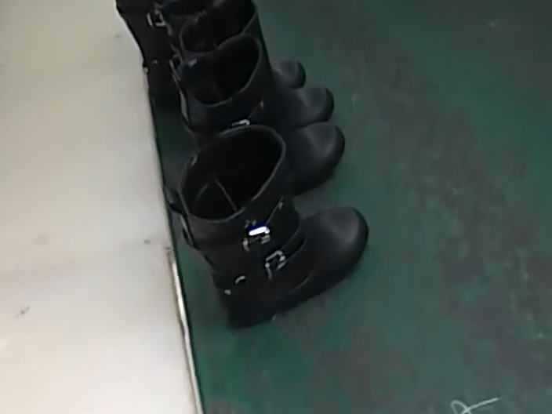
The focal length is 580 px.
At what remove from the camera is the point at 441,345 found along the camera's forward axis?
503 millimetres

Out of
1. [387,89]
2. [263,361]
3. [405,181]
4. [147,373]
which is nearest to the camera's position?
[147,373]

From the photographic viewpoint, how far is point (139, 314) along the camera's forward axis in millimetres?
498

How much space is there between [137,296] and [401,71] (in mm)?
484

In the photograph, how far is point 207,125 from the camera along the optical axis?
1.727 feet

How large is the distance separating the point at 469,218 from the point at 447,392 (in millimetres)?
196

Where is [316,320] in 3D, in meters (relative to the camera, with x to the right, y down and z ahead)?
(0.037, 0.104, 0.532)

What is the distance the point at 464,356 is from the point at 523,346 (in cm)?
5.0

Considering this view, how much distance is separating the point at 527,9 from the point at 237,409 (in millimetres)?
936

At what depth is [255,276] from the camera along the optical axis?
492mm

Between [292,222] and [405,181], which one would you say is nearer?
[292,222]

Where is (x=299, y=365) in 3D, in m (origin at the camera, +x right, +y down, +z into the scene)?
(0.020, 0.138, 0.502)

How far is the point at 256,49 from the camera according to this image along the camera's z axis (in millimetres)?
506

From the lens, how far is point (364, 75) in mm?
790

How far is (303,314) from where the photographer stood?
0.537 metres

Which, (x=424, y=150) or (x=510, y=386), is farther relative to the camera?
(x=424, y=150)

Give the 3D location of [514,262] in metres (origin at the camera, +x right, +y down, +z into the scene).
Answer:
(0.228, 0.053, 0.551)

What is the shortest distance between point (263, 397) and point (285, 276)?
0.336ft

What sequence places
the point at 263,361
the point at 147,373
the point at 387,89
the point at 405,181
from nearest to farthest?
the point at 147,373
the point at 263,361
the point at 405,181
the point at 387,89

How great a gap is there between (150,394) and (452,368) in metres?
0.249

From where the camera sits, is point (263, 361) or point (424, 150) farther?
point (424, 150)

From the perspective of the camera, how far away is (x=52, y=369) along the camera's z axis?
46.8cm

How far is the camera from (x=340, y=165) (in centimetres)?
65.3
